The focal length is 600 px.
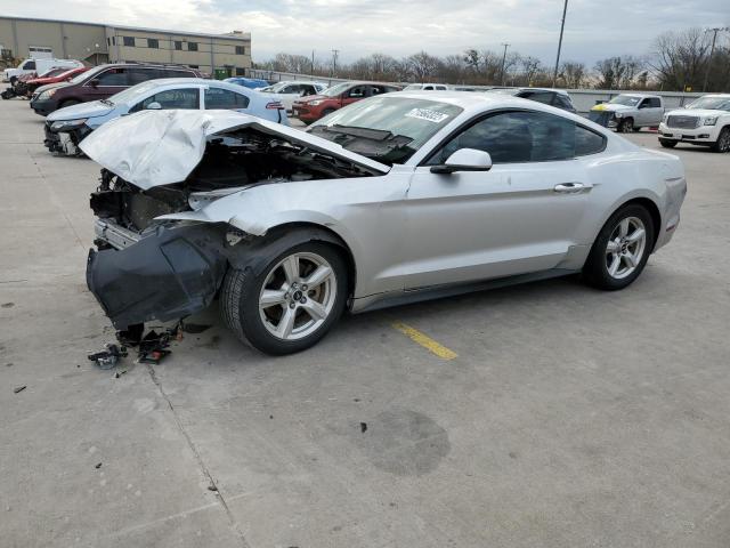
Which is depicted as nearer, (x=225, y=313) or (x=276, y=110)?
(x=225, y=313)

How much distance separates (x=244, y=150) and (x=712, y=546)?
3.84 m

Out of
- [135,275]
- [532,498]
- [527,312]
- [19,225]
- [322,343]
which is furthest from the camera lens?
[19,225]

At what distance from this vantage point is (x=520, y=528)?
2.45 m

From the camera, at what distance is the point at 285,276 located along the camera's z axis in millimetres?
3701

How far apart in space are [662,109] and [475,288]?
1018 inches

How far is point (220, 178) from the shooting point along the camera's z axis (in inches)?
168

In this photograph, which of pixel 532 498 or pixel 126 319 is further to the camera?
pixel 126 319

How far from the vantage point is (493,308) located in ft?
15.8

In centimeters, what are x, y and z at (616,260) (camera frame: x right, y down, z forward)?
(220, -11, 528)

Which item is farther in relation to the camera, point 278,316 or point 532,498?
point 278,316

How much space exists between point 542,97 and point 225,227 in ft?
65.0

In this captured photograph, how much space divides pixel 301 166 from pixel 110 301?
1.60m

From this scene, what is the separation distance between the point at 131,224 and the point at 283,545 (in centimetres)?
290

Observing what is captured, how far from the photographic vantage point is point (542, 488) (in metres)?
2.70

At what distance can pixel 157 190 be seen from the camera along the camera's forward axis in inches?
159

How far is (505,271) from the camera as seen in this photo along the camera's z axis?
15.0ft

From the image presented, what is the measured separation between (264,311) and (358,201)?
0.90m

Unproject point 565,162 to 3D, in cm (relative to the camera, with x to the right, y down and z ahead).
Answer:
(159, -88, 479)

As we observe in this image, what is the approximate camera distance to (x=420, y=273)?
4102 mm

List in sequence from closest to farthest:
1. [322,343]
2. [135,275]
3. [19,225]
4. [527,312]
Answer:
[135,275], [322,343], [527,312], [19,225]

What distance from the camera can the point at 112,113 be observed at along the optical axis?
1166 centimetres

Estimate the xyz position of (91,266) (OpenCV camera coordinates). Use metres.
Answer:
(-1.59, -0.04, 3.51)
